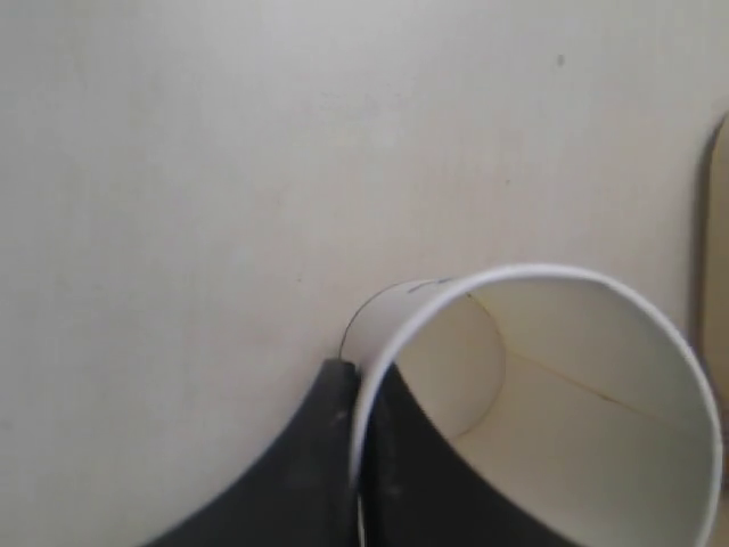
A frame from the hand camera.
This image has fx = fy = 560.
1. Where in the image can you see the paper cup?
(x=547, y=411)
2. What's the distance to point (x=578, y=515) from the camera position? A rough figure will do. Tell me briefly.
141 millimetres from the camera.
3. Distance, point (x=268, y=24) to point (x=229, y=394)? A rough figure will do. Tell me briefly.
Roughly 125 millimetres.
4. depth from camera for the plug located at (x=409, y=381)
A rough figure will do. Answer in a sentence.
There isn't a plug in this view.
